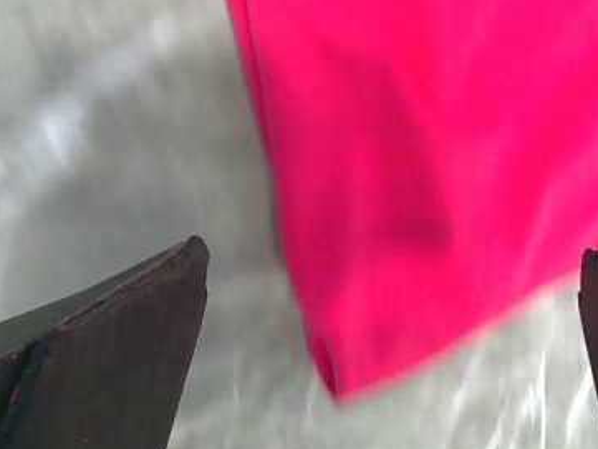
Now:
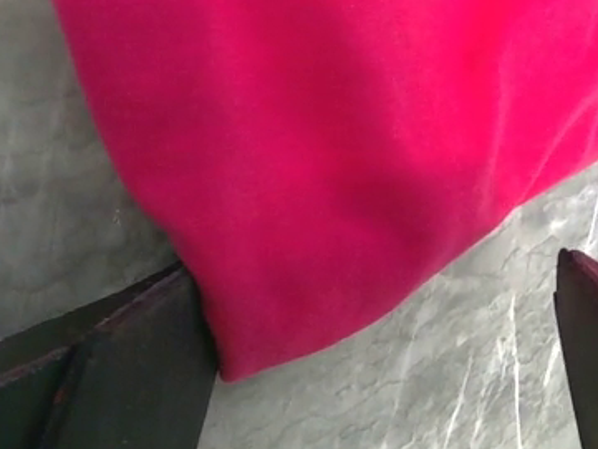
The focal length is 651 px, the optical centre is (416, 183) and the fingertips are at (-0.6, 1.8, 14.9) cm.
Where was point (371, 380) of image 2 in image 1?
[434, 408]
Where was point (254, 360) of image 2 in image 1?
[355, 378]
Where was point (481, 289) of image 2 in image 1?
[518, 345]
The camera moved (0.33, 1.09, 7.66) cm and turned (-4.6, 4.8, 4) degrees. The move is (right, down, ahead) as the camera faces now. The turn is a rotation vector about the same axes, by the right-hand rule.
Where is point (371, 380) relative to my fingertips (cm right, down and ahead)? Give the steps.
Same point in image 1: (434, 408)
Lens distortion: small
Without the rotation = (434, 408) rotated by (4.6, -4.8, -4) degrees = (393, 351)
Disparity in y = 351 - 380 = -29 px
Pixels from centre = 351 - 183 = 168 px
Depth = (focal length × move down - pixels from centre × move ahead) / disparity = (651 × 1.09 - 168 × 7.66) / (-29) = (709.59 - 1286.88) / (-29) = -577.29 / (-29) = 19.9 cm
Right of the camera = (x - centre x) × depth / focal length = (371 - 416) × 19.9 / 651 = -1.4 cm
Down from the camera = (y - centre y) × depth / focal length = (380 - 183) × 19.9 / 651 = 6.0 cm
Offset = (right, down, depth) - fingertips = (-1.4, 6.0, 19.9) - (-0.6, 1.8, 14.9) = (-0.8, 4.2, 5.0) cm
Is that point where the fingertips would close? no
